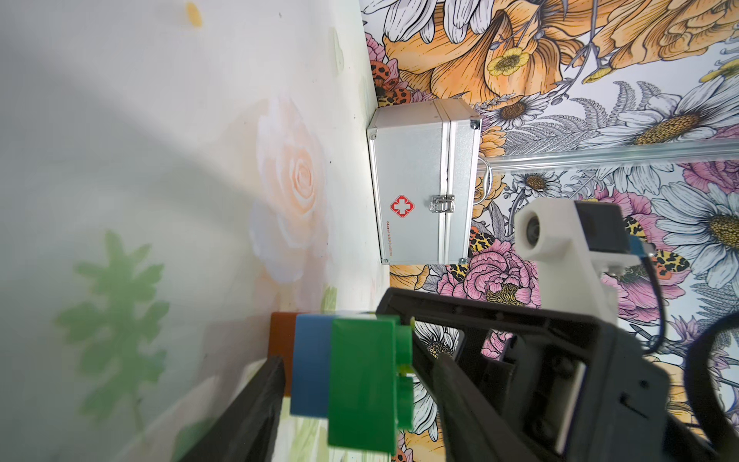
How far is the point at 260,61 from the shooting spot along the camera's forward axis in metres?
0.11

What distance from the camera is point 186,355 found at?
0.07 metres

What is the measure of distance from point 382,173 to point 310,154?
0.26 m

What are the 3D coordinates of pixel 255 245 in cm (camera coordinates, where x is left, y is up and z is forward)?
(4.3, -0.8, 10.5)

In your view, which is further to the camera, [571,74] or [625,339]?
[571,74]

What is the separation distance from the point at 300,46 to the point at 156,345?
159mm

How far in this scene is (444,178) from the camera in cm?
40.7

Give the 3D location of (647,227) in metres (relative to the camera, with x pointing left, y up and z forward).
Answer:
(-0.729, -0.009, 0.660)

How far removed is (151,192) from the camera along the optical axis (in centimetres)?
6.3

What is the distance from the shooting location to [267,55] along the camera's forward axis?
119 mm

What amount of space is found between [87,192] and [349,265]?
0.707 feet

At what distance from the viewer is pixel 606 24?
401 mm

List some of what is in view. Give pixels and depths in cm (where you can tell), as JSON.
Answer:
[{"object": "light blue bar", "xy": [312, 366], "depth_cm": 8.3}, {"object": "silver metal case", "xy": [420, 183], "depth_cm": 41.7}, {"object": "dark green brick", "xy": [361, 383]}, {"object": "orange brick", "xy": [281, 340]}]

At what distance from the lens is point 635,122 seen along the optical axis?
0.60m

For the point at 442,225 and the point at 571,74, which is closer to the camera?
the point at 442,225

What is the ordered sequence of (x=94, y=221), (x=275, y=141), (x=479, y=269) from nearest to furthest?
(x=94, y=221), (x=275, y=141), (x=479, y=269)

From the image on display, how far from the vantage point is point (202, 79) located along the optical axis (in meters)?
0.08
